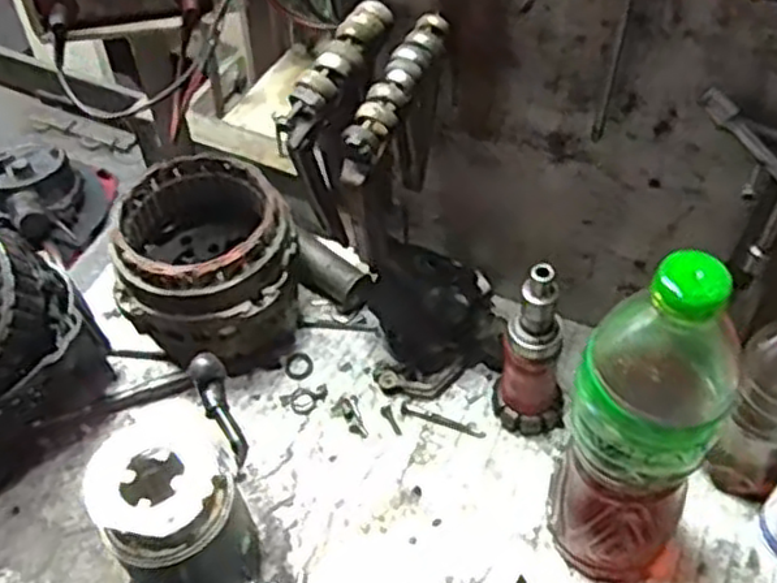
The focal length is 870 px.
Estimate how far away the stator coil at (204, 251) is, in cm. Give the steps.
Edges: (228, 157), (230, 375)
True size ≈ 16.4 cm
Size in pixels = sqrt((230 - 228)^2 + (375 - 157)^2) = 218 px
Depth = focal length * true size / size in pixels = 870 * 16.4 / 218 = 65.4 cm
